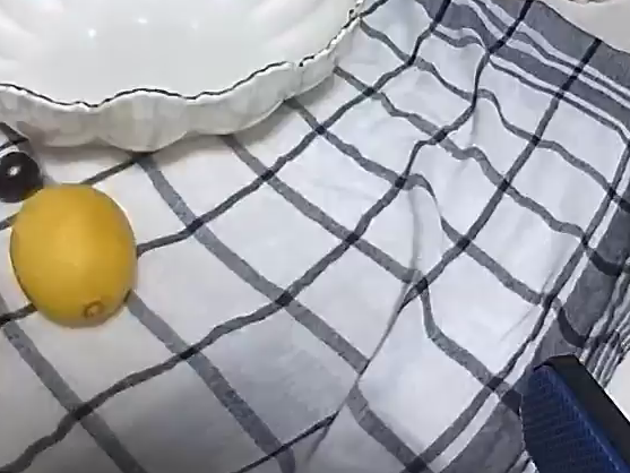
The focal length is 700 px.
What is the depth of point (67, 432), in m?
0.260
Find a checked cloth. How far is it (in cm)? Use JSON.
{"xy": [337, 285], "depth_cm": 32.1}
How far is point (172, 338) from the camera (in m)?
0.297
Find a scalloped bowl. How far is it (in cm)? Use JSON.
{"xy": [139, 25], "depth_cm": 49.7}
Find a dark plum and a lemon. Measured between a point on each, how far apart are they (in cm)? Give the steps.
Dark plum: at (15, 174), depth ≈ 35.2 cm
Lemon: at (74, 254), depth ≈ 27.8 cm
Offset in the image plane ≈ 5.7 cm
Depth offset = 35.2 − 27.8 = 7.4 cm
Total distance = √(offset in the image plane² + depth offset²) = √(5.7² + 7.4²) = 9.3 cm
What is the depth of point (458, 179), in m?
0.371
